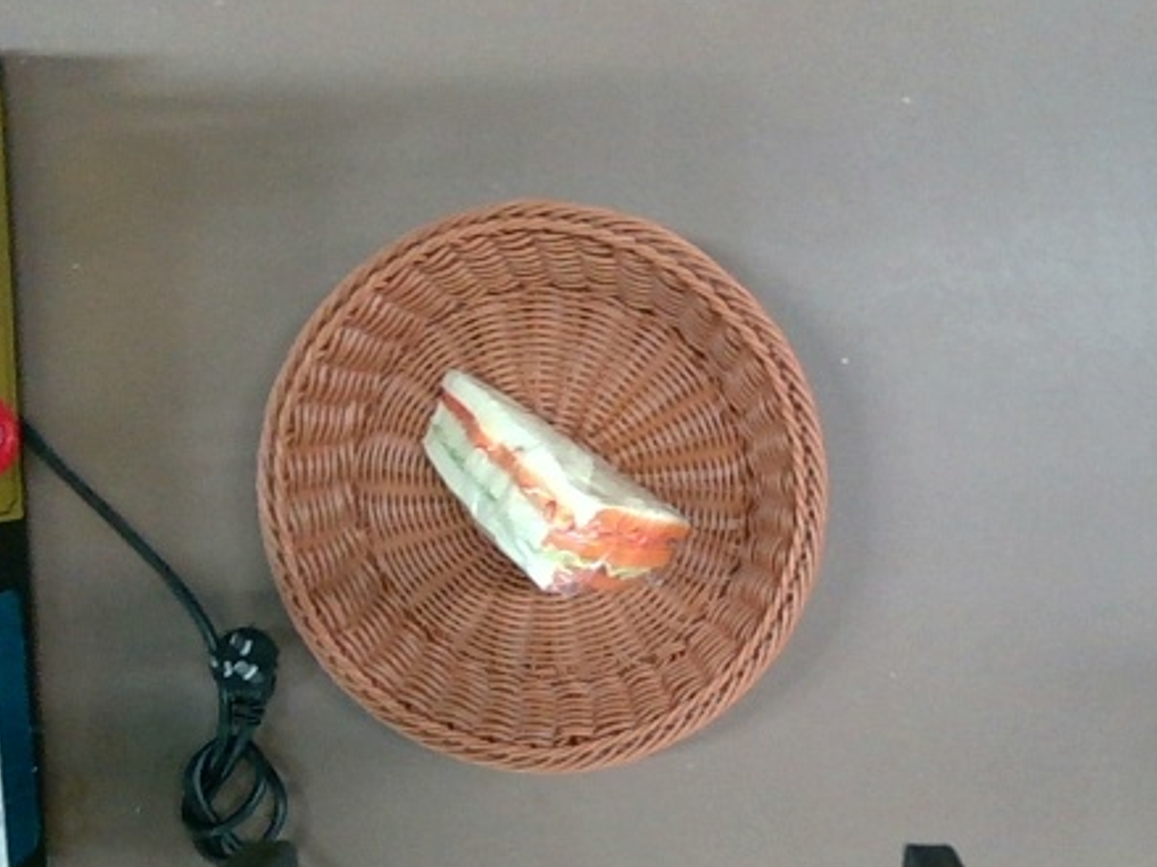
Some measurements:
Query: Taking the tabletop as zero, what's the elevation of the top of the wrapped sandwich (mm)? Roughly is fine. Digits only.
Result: 130
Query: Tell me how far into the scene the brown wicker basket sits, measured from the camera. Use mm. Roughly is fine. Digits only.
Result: 550
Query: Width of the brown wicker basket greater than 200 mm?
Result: Yes
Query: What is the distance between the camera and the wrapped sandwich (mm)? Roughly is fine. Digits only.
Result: 454
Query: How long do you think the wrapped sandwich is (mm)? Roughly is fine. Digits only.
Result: 138
